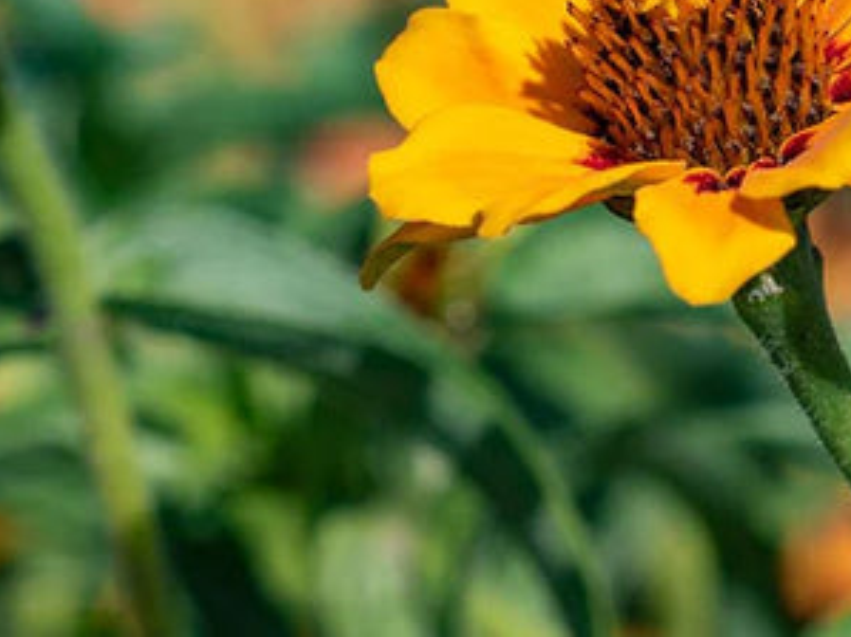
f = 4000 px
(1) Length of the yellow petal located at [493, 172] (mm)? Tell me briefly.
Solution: 16 millimetres, roughly.
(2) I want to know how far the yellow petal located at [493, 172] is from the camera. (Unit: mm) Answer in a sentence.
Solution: It's about 211 millimetres away.
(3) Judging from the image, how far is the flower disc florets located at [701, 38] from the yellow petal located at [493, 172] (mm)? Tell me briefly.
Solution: Close to 19 millimetres.
